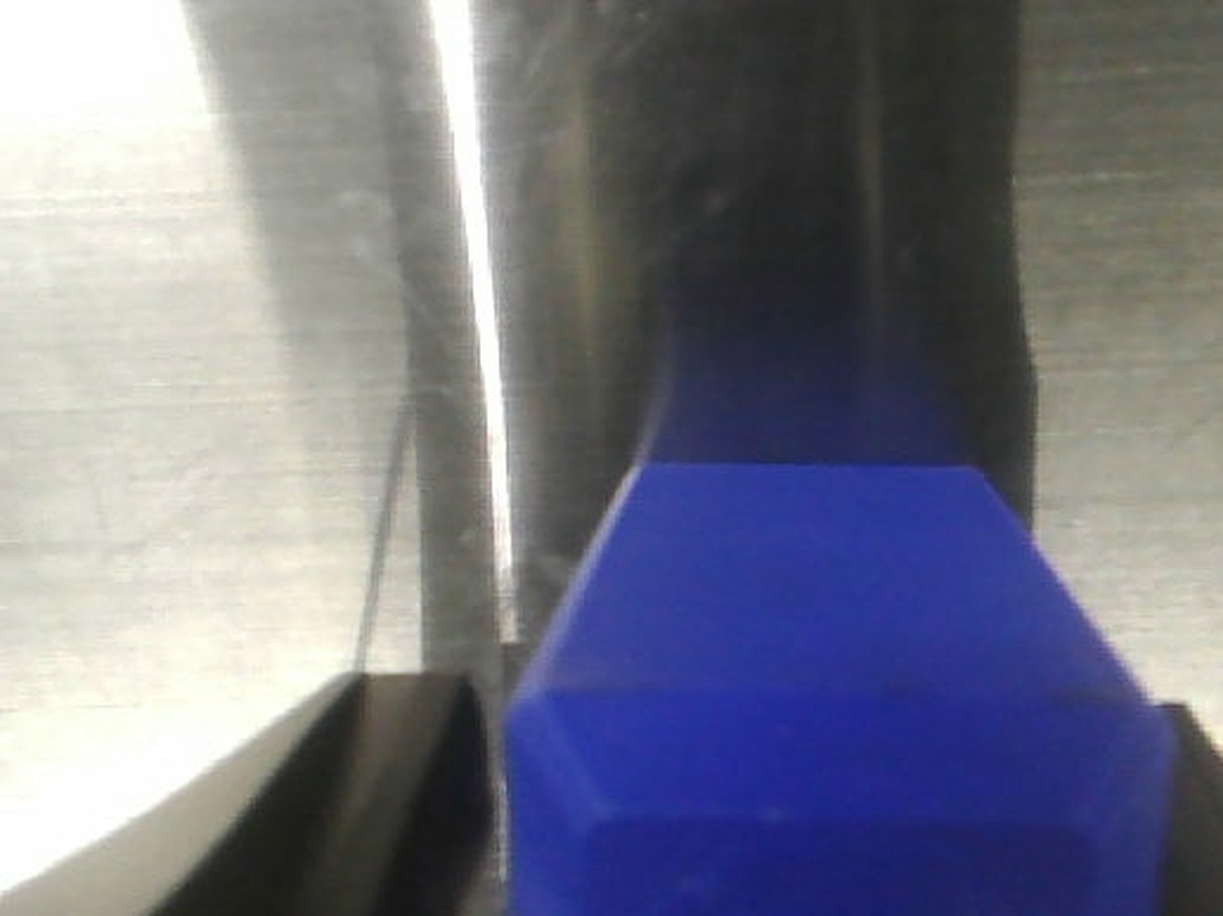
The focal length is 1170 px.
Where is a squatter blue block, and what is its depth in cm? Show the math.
Position in the image: (838, 770)
Opposite edges: (509, 800), (1165, 800)
Apparent size = 1165 - 509 = 656 px
Real size: about 4.4 cm
Distance = focal length * real size / apparent size = 1170 * 4.4 / 656 = 7.8 cm
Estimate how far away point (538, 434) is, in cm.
14.7
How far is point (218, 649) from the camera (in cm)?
16.1
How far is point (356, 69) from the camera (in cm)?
13.6
